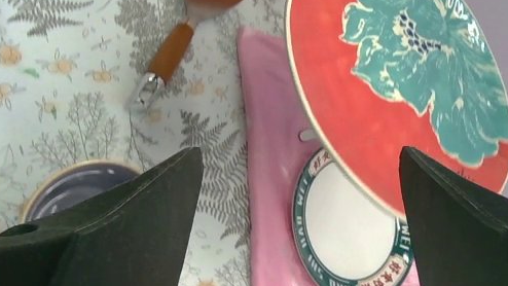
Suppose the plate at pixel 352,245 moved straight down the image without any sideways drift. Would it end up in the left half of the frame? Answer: no
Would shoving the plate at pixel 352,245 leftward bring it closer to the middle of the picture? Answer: yes
